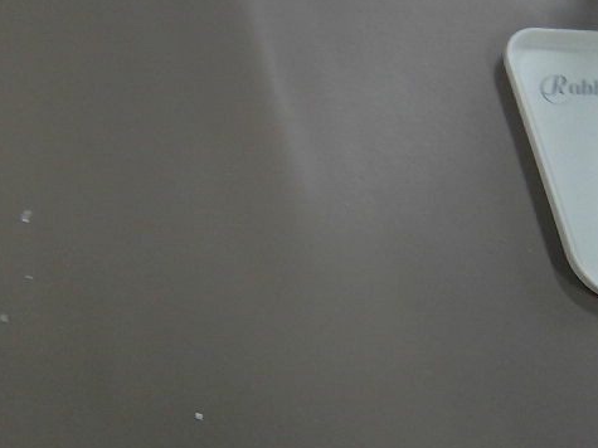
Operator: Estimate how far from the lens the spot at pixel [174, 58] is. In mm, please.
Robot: 403 millimetres
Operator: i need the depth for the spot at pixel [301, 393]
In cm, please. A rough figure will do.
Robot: 32 centimetres
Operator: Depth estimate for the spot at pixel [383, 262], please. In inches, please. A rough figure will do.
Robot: 14 inches
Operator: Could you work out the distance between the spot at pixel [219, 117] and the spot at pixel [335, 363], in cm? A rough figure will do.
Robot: 18 centimetres
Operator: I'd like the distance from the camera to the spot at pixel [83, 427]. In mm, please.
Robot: 298 millimetres
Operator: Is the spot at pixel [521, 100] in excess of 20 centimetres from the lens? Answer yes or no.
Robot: yes
